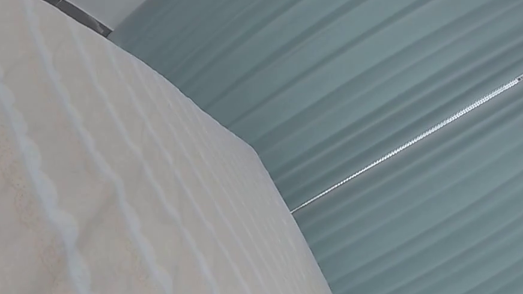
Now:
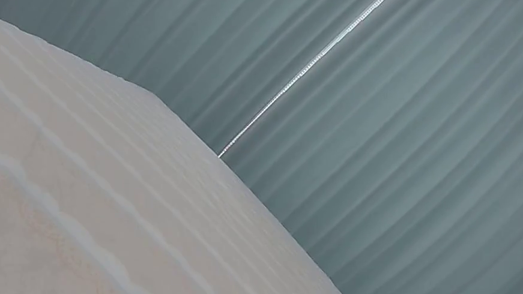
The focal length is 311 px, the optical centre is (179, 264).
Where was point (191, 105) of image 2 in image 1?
[278, 163]
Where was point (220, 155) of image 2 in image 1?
[292, 213]
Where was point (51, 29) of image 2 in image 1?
[174, 62]
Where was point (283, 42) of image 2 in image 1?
[370, 130]
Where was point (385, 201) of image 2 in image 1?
[423, 289]
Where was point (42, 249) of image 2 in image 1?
[226, 278]
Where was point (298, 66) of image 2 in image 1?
[377, 154]
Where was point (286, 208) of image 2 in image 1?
[334, 273]
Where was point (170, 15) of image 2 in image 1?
[279, 81]
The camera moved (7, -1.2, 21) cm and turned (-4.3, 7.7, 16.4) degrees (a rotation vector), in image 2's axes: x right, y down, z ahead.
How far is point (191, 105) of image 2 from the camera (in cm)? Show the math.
Match in image 1: (278, 163)
Lens distortion: too large to triangulate
Estimated depth ≈ 129.2 cm
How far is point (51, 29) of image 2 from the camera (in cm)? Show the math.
Match in image 1: (174, 62)
Lens distortion: too large to triangulate
Estimated depth ≈ 130.2 cm
